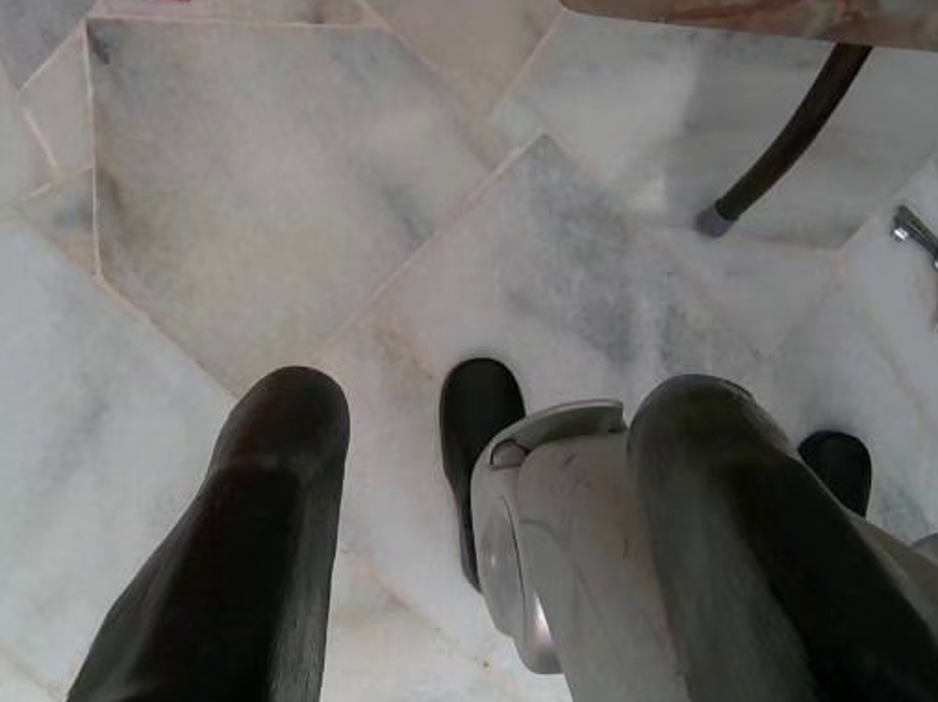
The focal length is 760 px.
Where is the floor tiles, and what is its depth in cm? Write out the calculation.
Position in the image: (206, 189)
Opposite edges: (97, 200), (466, 200)
Span in the image = 466 − 97 = 369 px
Physical span ≈ 30.6 cm
Distance from the camera = focal length × physical span / span in the image = 760 × 30.6 / 369 = 63.0 cm
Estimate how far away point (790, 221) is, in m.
0.65
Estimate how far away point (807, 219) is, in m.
0.65
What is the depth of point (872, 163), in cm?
64.9
